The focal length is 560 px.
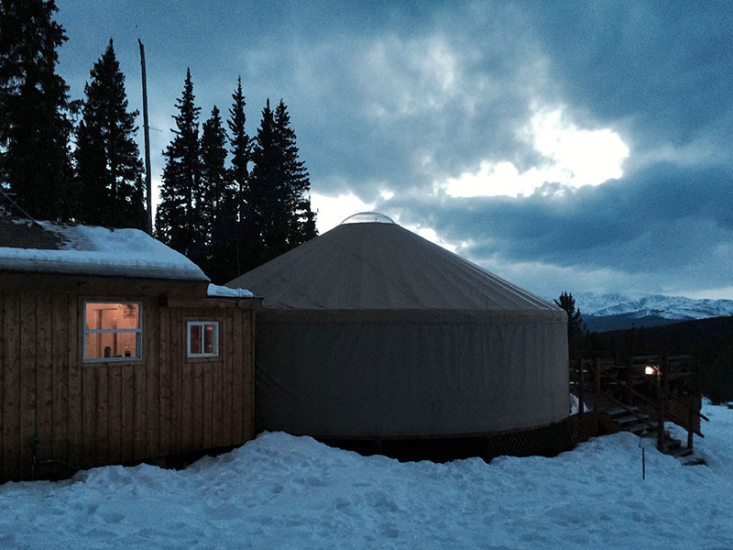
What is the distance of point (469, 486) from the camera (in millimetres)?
5913

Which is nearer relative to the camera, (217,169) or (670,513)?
(670,513)

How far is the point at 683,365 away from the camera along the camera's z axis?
39.1 ft

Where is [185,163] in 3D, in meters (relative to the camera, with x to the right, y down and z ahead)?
(-8.61, -5.30, 26.75)

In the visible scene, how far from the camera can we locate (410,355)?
7322 mm

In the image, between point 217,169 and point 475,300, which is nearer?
point 475,300

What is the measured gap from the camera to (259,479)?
566 centimetres

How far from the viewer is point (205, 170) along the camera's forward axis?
27.1 meters

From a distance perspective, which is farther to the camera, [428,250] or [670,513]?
[428,250]

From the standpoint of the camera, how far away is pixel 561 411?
854 cm

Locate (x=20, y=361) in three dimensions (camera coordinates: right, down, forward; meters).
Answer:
(-3.39, 0.85, 5.54)

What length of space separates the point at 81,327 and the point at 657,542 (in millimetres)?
5674

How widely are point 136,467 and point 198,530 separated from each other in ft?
6.22

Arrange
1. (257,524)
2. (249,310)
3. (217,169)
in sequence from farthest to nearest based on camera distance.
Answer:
(217,169), (249,310), (257,524)

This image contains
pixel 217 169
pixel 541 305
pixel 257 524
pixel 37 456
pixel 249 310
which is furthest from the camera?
pixel 217 169

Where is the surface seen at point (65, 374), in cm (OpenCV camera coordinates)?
(-308, 102, 577)

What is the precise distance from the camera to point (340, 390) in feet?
24.0

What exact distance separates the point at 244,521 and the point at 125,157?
20909 millimetres

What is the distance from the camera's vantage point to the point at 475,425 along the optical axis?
7457mm

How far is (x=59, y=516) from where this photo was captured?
14.4 ft

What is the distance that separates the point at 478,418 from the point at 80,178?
1879 cm

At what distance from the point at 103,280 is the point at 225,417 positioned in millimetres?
2313

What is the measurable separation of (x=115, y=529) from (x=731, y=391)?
31.3 meters
